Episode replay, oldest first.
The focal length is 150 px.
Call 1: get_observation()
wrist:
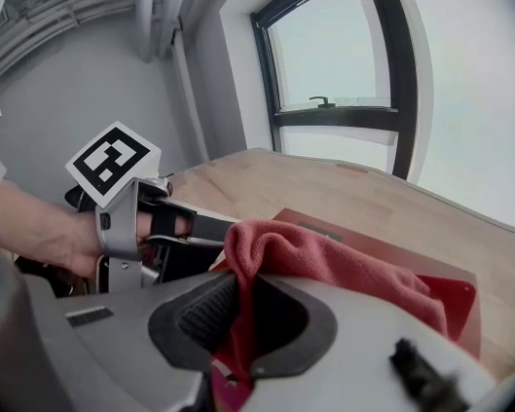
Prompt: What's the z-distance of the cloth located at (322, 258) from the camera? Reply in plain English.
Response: It's about 3.8 inches away.

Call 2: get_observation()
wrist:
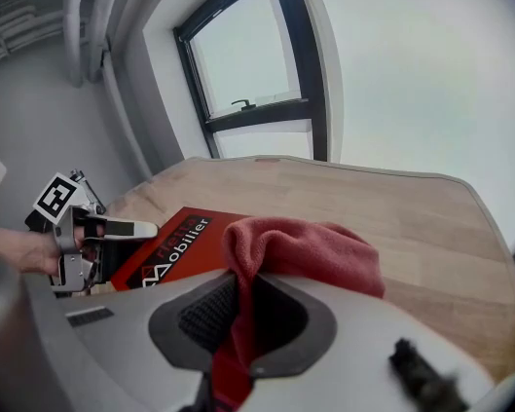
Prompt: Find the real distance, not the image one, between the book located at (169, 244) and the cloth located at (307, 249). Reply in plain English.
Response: I get 6.9 inches.

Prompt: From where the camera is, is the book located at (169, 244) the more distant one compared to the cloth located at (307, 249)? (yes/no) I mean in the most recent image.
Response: yes

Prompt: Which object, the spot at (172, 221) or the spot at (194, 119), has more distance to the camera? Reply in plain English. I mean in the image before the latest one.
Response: It would be the spot at (194, 119).

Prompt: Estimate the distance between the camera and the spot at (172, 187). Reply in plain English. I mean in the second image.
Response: I'd estimate 21.2 inches.

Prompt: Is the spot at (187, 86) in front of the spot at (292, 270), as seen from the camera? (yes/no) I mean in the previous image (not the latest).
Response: no

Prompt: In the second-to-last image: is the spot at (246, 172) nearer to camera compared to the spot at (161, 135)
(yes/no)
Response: yes

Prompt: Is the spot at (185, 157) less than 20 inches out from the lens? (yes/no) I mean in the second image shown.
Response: no

